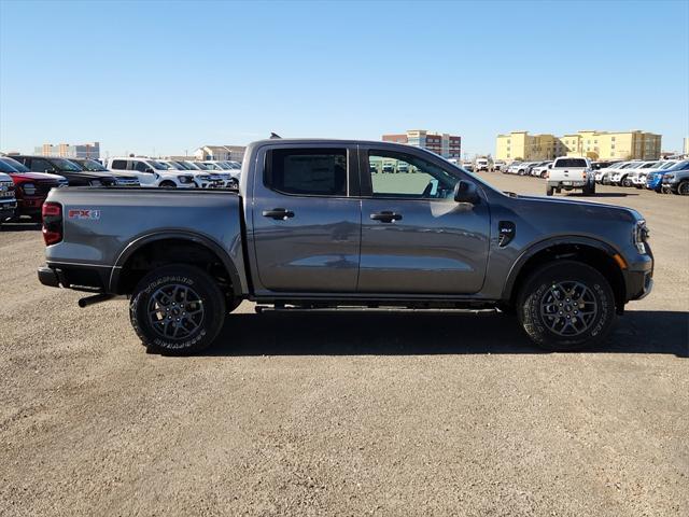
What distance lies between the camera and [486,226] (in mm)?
5516

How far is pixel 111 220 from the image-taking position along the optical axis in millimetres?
5461

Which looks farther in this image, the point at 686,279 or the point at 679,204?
the point at 679,204

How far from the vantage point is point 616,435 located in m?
3.93

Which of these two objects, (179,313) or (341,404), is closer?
(341,404)

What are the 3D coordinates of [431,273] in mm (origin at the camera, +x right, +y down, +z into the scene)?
(777, 130, 5527)

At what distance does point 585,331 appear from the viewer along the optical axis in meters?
5.60

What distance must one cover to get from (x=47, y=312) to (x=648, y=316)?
6.94m

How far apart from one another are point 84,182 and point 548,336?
57.1 feet

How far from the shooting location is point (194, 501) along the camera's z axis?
3.15m

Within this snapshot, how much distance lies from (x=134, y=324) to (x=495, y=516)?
12.1 ft

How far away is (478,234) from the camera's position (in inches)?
217

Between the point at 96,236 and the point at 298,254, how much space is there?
180cm

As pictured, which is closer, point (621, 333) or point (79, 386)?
point (79, 386)

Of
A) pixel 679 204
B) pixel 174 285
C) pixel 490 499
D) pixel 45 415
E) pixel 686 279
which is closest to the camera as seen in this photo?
pixel 490 499

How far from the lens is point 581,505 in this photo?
10.2ft

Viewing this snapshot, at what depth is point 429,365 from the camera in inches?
207

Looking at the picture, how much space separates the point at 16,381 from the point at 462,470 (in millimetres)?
3544

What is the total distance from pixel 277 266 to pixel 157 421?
1.84 m

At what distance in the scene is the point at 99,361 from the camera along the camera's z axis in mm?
5406

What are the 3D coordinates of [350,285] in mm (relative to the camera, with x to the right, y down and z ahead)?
(53, 248, 5570)

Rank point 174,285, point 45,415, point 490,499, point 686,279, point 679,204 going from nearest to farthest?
point 490,499, point 45,415, point 174,285, point 686,279, point 679,204

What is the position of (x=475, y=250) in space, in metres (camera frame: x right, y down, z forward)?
(1.17, -0.07, 5.52)
